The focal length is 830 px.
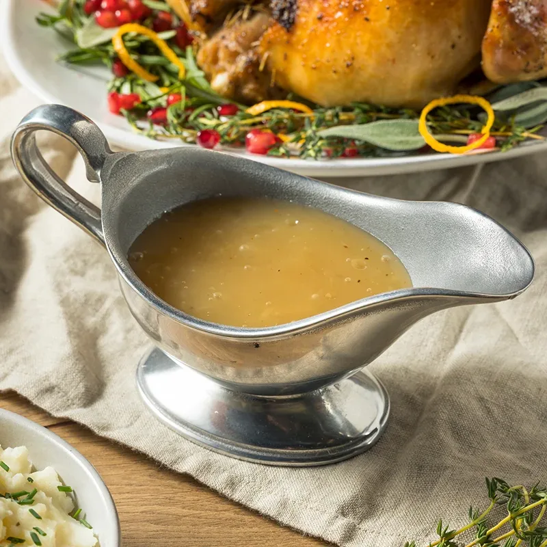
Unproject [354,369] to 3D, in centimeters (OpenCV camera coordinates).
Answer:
(15, 17, 150)

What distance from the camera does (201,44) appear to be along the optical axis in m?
2.66

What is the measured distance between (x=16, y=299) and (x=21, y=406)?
36 centimetres

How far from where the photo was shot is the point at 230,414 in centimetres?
160

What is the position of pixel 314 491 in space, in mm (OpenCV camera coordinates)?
(74, 391, 1491)

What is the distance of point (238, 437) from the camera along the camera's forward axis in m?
1.56

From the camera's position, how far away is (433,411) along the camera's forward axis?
1.67m

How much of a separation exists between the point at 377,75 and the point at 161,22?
0.97 metres

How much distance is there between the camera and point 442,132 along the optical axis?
7.68ft

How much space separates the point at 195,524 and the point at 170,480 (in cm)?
11

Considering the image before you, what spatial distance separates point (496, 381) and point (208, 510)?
0.67 m

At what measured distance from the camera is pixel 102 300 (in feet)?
6.41

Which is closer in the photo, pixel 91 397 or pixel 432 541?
pixel 432 541

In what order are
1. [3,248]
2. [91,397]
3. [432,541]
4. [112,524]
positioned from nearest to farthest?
1. [112,524]
2. [432,541]
3. [91,397]
4. [3,248]

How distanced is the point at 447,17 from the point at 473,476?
1.23 metres

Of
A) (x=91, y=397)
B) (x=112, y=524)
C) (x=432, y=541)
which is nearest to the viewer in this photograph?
(x=112, y=524)

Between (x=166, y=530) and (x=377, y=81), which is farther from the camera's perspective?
(x=377, y=81)

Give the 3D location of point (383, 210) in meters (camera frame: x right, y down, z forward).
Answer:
(0.22, -0.12, 1.63)

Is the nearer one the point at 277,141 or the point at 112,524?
the point at 112,524

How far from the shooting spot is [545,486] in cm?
151

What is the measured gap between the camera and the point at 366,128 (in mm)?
2256

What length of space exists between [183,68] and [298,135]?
507 millimetres

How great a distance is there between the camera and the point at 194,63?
8.88 feet
